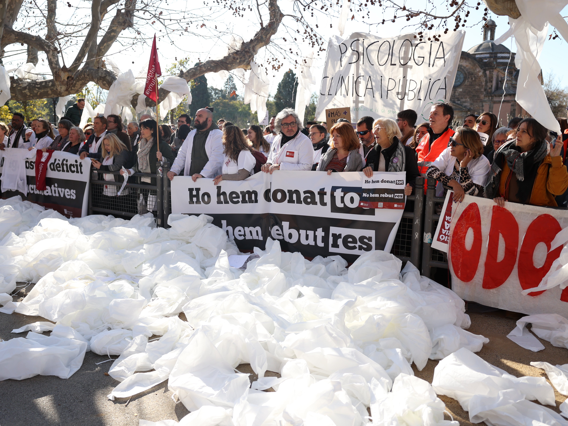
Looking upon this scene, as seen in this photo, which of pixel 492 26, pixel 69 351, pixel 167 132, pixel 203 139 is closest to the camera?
pixel 69 351

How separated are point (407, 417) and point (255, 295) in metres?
2.02

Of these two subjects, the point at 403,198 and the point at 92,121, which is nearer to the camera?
the point at 403,198

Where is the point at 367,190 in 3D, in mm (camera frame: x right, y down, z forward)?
(962, -258, 5348)

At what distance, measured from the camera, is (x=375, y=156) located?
17.9 ft

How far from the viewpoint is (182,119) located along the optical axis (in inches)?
395

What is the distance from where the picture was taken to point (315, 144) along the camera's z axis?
24.9 ft

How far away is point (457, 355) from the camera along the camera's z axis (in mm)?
3281

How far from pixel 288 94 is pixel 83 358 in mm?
72295

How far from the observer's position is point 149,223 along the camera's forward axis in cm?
671

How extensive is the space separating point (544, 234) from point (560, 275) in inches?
22.8

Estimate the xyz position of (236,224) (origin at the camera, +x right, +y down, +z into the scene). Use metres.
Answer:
(-0.67, 0.16, 6.36)

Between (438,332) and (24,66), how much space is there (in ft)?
39.6

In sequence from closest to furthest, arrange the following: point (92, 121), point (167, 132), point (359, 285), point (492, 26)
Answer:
point (359, 285) → point (167, 132) → point (92, 121) → point (492, 26)

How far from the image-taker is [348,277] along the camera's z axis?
4.74m

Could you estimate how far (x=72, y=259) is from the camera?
5.52 meters

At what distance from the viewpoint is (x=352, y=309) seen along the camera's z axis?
381 cm

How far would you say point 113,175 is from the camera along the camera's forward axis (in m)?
7.66

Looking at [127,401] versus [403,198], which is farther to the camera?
[403,198]

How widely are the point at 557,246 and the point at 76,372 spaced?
163 inches

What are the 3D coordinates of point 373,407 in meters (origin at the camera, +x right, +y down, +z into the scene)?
(0.54, 1.17, 2.77)

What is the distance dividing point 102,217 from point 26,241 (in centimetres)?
154

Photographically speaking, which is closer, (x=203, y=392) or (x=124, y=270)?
(x=203, y=392)
